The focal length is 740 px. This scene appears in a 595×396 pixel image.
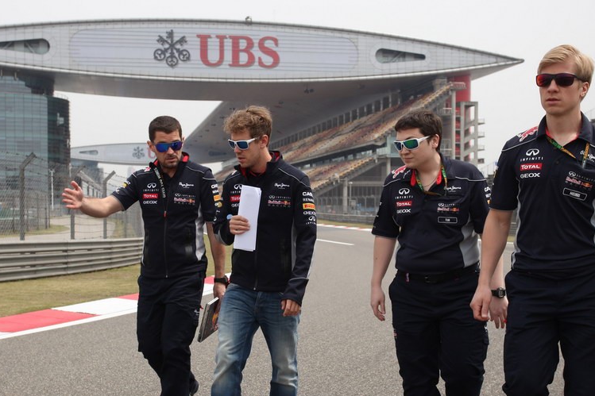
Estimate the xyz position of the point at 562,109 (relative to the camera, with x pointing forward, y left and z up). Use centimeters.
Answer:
(303, -105, 35)

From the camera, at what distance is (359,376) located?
5.56 m

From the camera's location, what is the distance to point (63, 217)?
609 inches

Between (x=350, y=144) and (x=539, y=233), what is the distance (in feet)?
206

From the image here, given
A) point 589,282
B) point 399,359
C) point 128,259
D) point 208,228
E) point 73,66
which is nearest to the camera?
point 589,282

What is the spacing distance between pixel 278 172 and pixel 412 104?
64520 millimetres

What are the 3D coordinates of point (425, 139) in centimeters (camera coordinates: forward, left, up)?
(369, -63, 29)

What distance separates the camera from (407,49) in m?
68.8

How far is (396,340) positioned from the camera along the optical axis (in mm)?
3719

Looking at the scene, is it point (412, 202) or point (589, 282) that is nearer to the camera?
point (589, 282)

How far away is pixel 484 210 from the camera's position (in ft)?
11.9

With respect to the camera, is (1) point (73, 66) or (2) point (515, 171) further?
(1) point (73, 66)

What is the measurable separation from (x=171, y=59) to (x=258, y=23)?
8.36 m

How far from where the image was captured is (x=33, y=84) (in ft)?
209

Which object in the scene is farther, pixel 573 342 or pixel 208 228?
pixel 208 228

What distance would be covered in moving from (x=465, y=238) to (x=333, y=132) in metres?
74.4

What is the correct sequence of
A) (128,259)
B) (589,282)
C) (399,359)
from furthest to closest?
(128,259) → (399,359) → (589,282)

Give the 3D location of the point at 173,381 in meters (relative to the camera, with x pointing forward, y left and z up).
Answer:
(3.99, 0.68, -1.01)

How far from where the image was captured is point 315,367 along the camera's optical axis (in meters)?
5.87

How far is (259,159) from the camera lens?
388cm

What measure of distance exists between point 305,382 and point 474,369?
6.74ft

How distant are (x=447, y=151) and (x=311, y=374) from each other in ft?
213

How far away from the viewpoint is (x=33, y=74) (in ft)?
208
